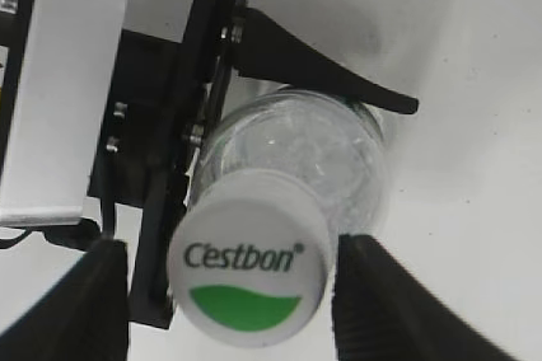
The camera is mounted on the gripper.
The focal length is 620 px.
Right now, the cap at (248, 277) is 0.7 centimeters from the gripper tips.
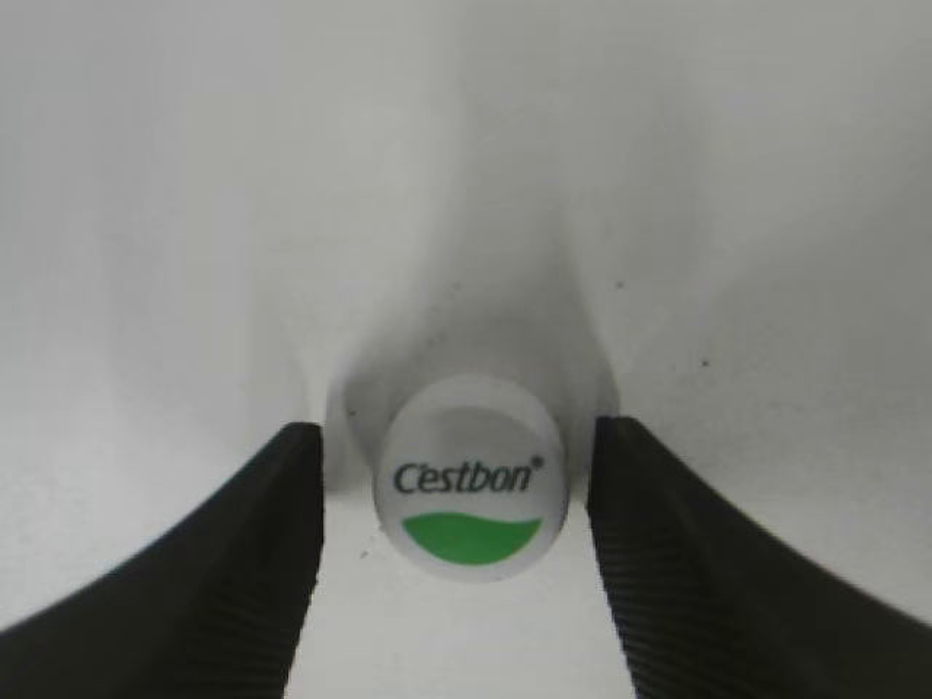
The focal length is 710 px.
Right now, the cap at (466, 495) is 2.1 centimeters from the gripper tips.
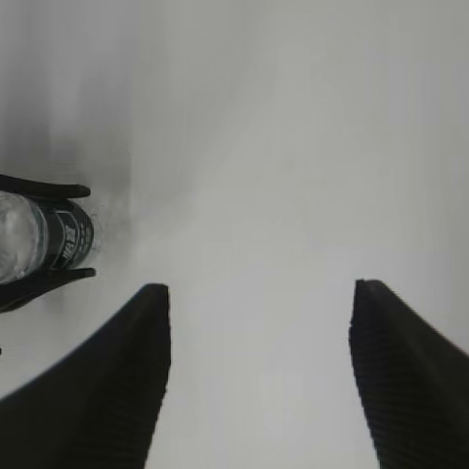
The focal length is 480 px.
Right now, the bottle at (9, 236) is 19.6 centimeters from the gripper tips.
